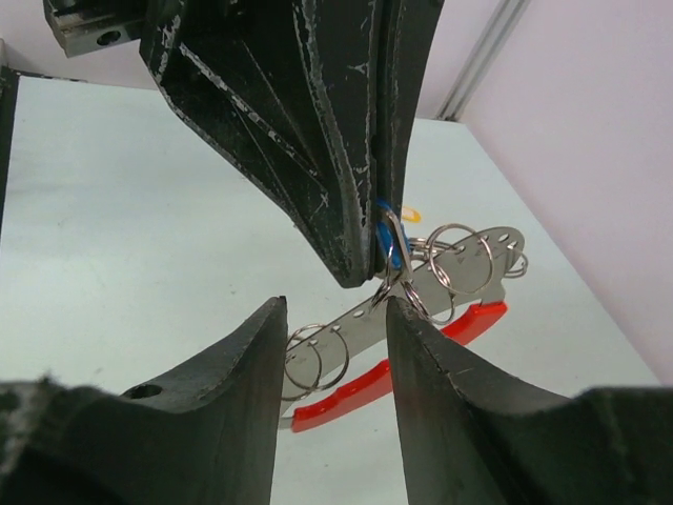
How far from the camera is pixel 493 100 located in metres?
0.807

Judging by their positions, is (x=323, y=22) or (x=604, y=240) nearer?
(x=323, y=22)

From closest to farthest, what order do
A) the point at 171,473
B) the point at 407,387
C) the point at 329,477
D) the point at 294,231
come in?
the point at 171,473 < the point at 407,387 < the point at 329,477 < the point at 294,231

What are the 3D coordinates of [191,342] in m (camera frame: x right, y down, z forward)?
(-0.127, 0.079, 0.397)

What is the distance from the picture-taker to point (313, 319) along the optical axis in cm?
45.6

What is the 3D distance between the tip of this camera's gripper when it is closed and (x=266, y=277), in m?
0.329

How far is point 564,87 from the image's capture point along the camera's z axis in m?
0.683

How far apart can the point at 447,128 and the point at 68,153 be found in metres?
0.606

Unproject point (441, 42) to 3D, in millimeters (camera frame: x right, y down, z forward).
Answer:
(182, -365, 783)

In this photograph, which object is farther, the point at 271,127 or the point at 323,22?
the point at 271,127

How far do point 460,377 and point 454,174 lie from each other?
687 mm

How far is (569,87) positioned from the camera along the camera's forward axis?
0.674m

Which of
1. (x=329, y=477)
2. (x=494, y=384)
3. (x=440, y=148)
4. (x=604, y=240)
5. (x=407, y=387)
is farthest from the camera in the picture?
(x=440, y=148)

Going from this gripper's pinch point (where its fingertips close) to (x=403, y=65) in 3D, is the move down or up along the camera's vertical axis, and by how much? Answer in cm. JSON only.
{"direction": "up", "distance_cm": 5.8}

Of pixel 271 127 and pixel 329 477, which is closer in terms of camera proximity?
pixel 271 127

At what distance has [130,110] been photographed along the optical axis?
0.570 metres

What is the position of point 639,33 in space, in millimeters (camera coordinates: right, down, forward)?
(395, -286, 583)

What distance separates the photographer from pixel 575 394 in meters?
0.509

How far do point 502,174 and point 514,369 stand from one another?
0.395 meters

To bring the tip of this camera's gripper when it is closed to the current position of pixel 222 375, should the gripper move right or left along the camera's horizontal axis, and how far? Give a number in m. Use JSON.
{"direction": "left", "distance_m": 0.021}

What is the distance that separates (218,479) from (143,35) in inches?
4.06

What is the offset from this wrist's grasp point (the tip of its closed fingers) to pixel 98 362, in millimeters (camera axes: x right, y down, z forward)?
(-191, 70, 211)

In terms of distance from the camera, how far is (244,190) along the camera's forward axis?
0.543m

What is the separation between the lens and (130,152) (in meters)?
0.522

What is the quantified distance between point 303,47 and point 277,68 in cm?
2.4

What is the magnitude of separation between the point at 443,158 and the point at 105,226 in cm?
52.3

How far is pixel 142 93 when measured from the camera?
0.601 m
